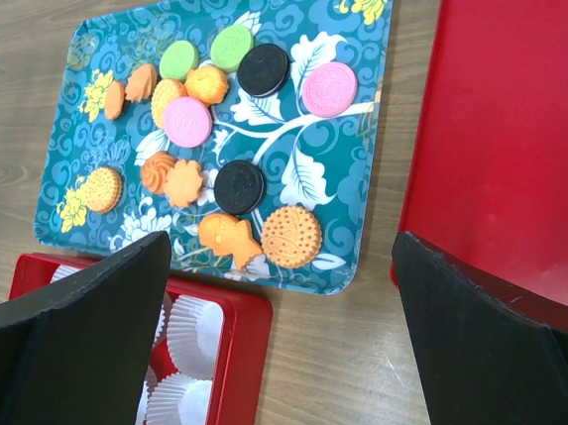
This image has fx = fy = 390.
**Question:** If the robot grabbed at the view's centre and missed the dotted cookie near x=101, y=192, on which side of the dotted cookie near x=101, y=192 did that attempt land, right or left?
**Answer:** Right.

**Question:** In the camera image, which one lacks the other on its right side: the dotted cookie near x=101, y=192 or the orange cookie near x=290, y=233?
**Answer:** The orange cookie.

